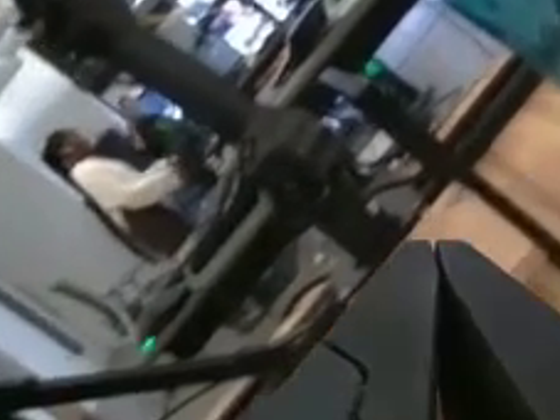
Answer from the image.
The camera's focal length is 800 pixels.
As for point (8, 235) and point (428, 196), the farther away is point (8, 235).
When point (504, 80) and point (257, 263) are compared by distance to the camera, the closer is point (504, 80).
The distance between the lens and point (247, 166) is 73.6 cm.
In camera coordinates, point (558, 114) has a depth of 67.4 cm.
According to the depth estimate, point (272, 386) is 80.2 cm from the camera.
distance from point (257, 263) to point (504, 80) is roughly 59.1 cm
